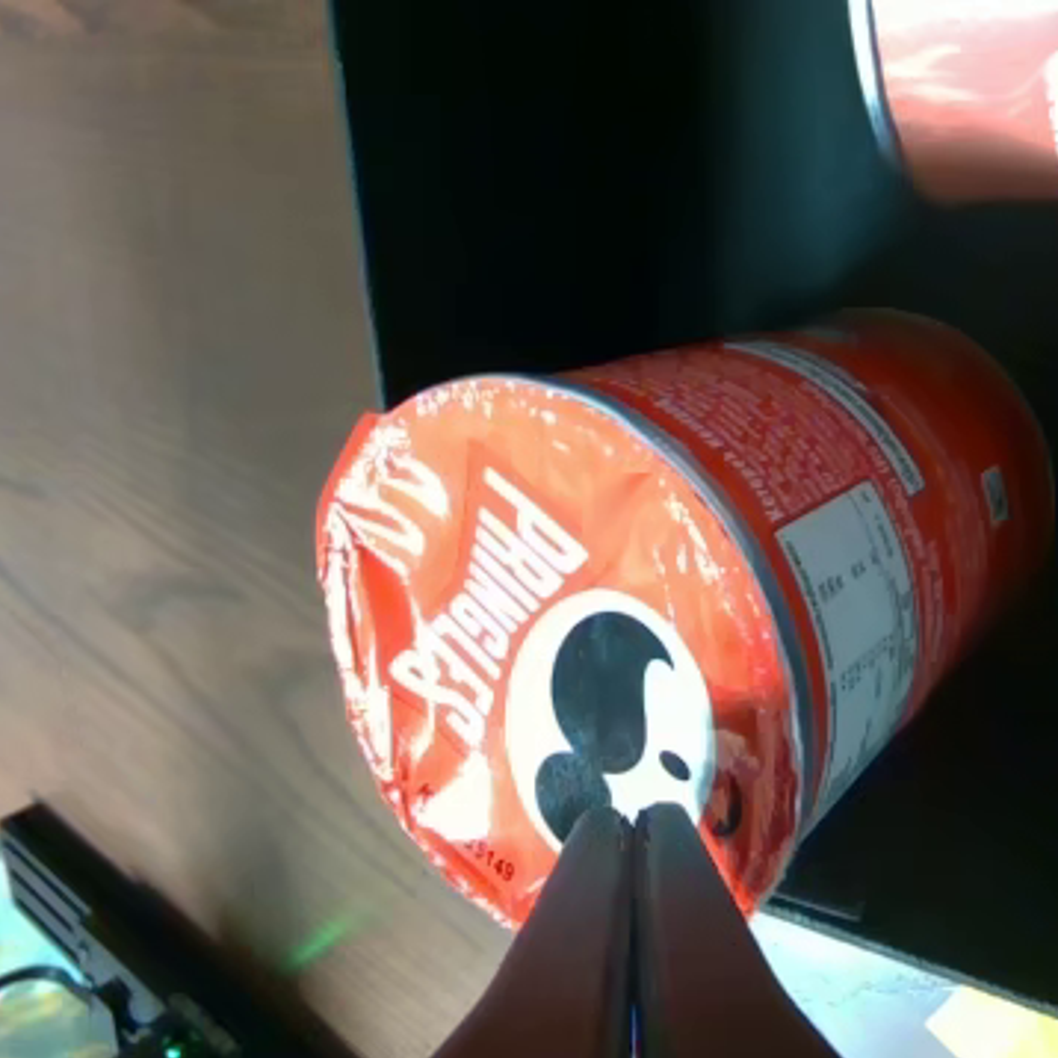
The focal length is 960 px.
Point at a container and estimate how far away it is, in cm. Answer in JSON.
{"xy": [678, 551], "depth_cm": 9.5}
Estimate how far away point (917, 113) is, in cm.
10.3
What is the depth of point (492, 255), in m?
0.159
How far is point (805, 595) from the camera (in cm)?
9.7
